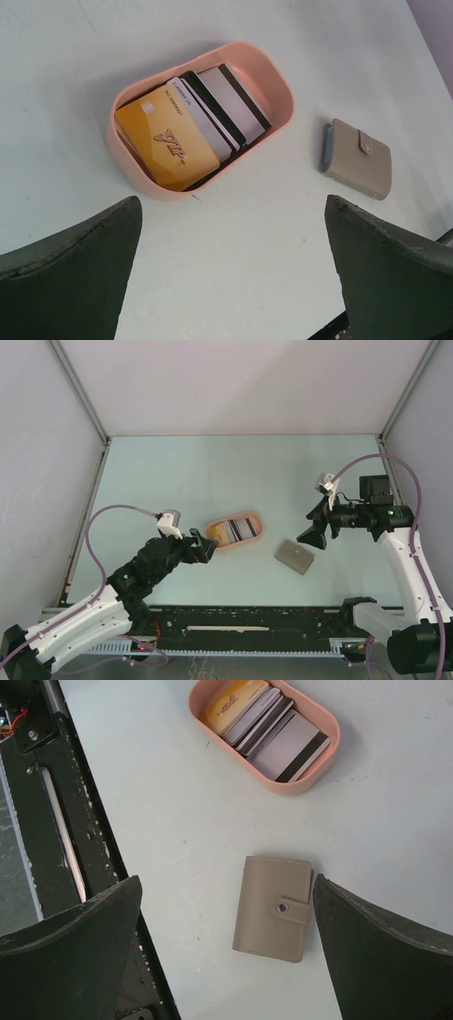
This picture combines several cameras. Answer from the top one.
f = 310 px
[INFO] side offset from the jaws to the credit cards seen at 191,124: 3.7 cm to the left
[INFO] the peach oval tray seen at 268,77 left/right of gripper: right
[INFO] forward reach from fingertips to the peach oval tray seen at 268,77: 21.3 cm
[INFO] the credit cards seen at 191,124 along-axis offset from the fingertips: 12.2 cm
